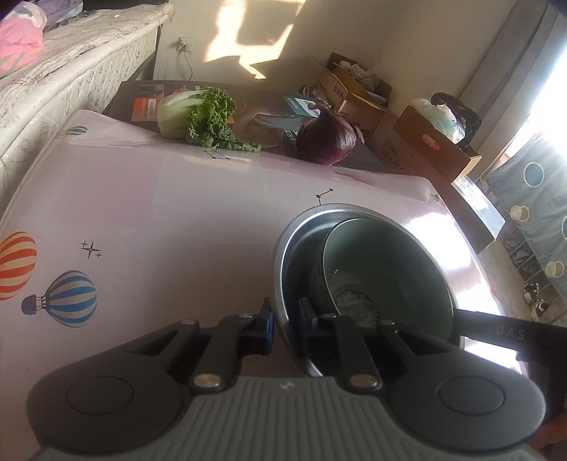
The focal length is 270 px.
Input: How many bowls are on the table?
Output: There are two bowls on the table.
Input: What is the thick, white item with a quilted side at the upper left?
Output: Mattress
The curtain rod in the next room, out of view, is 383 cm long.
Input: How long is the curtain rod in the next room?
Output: 383 cm
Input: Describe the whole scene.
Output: A black gripper reaches over a pale pink surface printed with hot air balloons, with metal kitchenware in front of it. Leafy greens and a dark purple vegetable sit at the far end, near some cardboard boxes. Sunlight falls on the wall behind and comes in from the right.
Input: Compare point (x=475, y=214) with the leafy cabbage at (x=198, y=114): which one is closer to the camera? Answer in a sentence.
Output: Between point (x=475, y=214) and the leafy cabbage at (x=198, y=114), the one that comes first in depth is the leafy cabbage at (x=198, y=114).
